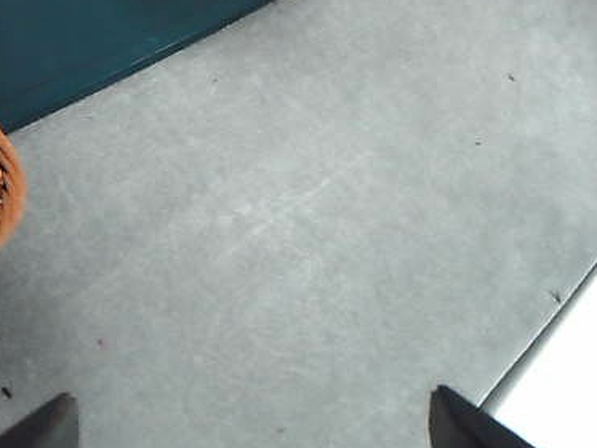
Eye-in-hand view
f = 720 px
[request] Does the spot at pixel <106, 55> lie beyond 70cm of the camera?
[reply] no
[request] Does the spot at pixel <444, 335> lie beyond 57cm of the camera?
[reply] no
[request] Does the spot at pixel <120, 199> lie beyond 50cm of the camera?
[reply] no
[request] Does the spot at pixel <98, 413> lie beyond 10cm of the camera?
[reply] yes
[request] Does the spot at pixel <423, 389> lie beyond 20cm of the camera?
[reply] yes
